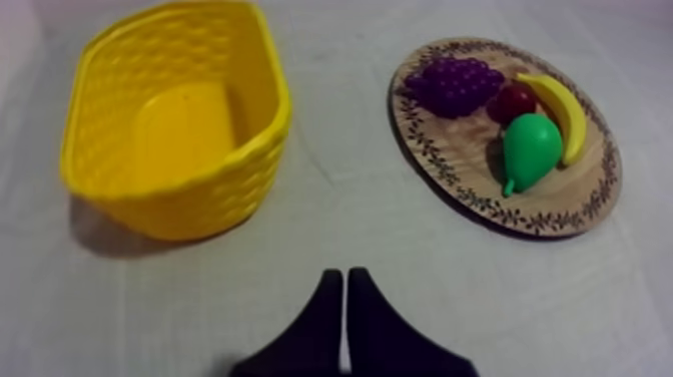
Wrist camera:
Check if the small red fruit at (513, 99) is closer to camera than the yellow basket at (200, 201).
No

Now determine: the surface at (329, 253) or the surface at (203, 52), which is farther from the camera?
Of the surface at (329, 253) and the surface at (203, 52), the one with the larger depth is the surface at (203, 52).

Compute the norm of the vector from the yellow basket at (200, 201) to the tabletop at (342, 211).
The 3D distance between the yellow basket at (200, 201) and the tabletop at (342, 211) comes to 14.0 cm.

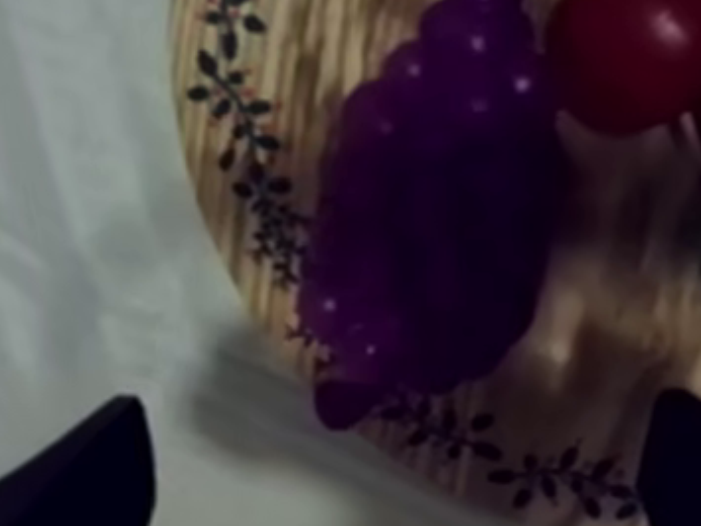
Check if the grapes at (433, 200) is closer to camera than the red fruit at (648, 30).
No

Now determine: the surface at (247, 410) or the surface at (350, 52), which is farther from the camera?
Of the surface at (247, 410) and the surface at (350, 52), the one with the larger depth is the surface at (247, 410).

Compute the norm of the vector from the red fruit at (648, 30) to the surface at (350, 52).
The 3D distance between the red fruit at (648, 30) and the surface at (350, 52) comes to 9.9 cm.

